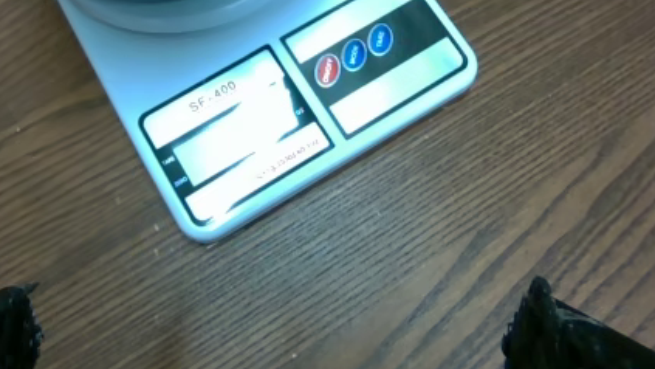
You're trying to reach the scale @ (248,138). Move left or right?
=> left
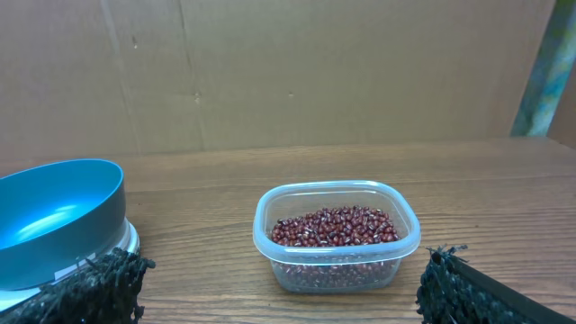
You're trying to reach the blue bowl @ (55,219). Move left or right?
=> left
